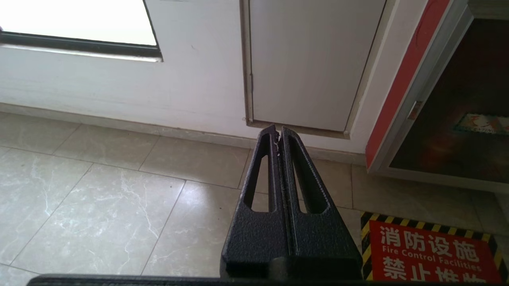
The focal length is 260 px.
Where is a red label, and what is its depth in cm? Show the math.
Pixel: (418, 254)
Opposite edges: (371, 250), (490, 253)
Apparent size = √((490 - 371)² + (253 - 250)²) = 119 px
Actual size ≈ 52.0 cm
Distance from the camera = focal length × actual size / apparent size = 260 × 52.0 / 119 = 113.6 cm
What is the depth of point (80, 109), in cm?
162.4
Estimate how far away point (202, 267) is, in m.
1.11
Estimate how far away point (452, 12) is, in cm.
71.8
